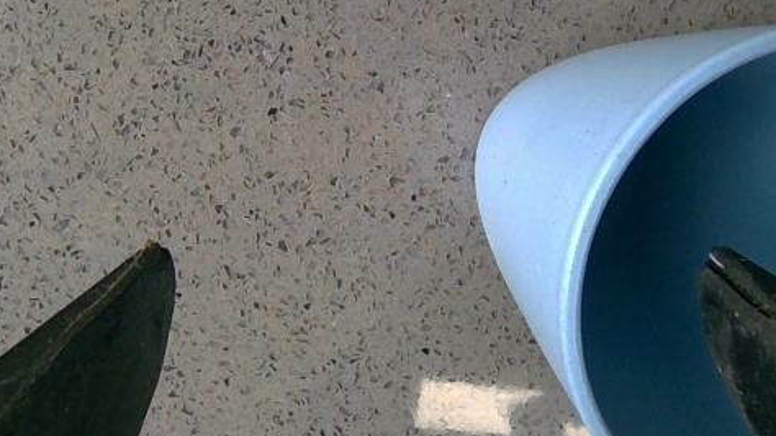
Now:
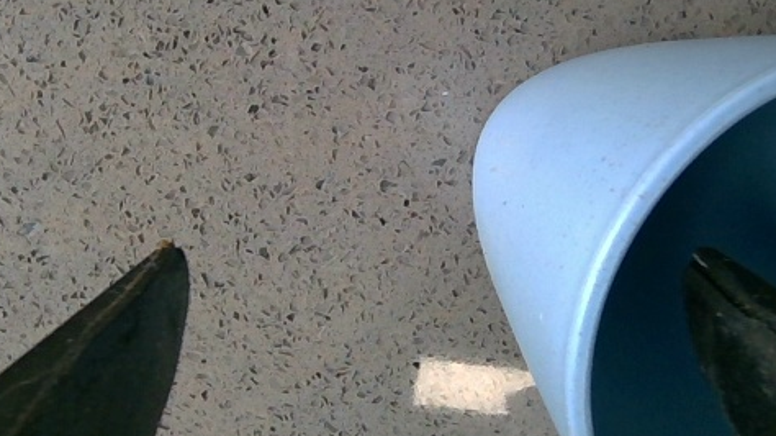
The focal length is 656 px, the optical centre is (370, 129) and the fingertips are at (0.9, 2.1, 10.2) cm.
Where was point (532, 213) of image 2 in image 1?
[529, 185]
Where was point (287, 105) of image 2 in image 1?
[303, 108]
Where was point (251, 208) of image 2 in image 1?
[270, 204]
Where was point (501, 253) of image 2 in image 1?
[503, 226]
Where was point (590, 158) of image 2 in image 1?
[577, 132]
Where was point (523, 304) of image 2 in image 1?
[522, 263]
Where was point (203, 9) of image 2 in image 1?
[227, 20]
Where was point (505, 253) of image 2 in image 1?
[506, 225]
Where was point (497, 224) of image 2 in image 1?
[498, 202]
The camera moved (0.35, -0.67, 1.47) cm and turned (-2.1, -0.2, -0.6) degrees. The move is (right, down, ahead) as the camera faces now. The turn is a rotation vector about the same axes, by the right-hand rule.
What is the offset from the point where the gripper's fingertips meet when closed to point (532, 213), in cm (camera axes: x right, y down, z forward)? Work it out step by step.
Match in image 1: (529, 185)
Lens distortion: small
Without the rotation = (529, 185) rotated by (2.1, 0.2, 0.6) degrees = (531, 163)
Disparity in y = 163 - 213 = -50 px
Pixels from centre = 163 - 129 = 34 px
Depth = (focal length * move down - pixels from centre * move ahead) / disparity = (656 * (-0.67) - 34 * 1.47) / (-50) = (-439.52 - 49.98) / (-50) = -489.5 / (-50) = 9.8 cm
Right of the camera = (x - centre x) * depth / focal length = (532 - 370) * 9.8 / 656 = 2.4 cm
Down from the camera = (y - centre y) * depth / focal length = (213 - 129) * 9.8 / 656 = 1.3 cm
From the fingertips = (right, down, depth) - fingertips = (2.4, 1.3, 9.8) - (0.9, 2.1, 10.2) = (1.5, -0.8, -0.4) cm
Would the fingertips close on that exact spot? yes
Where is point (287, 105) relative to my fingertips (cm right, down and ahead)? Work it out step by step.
Match in image 1: (303, 108)
Lens distortion: small
Without the rotation = (303, 108) rotated by (2.1, 0.2, 0.6) degrees = (306, 83)
Disparity in y = 83 - 105 = -22 px
Pixels from centre = 83 - 129 = -46 px
Depth = (focal length * move down - pixels from centre * move ahead) / disparity = (656 * (-0.67) - (-46) * 1.47) / (-22) = (-439.52 - (-67.62)) / (-22) = -371.9 / (-22) = 16.9 cm
Right of the camera = (x - centre x) * depth / focal length = (287 - 370) * 16.9 / 656 = -2.1 cm
Down from the camera = (y - centre y) * depth / focal length = (105 - 129) * 16.9 / 656 = -0.6 cm
From the fingertips = (right, down, depth) - fingertips = (-2.1, -0.6, 16.9) - (0.9, 2.1, 10.2) = (-3.0, -2.7, 6.7) cm
Would the fingertips close on that exact spot? no
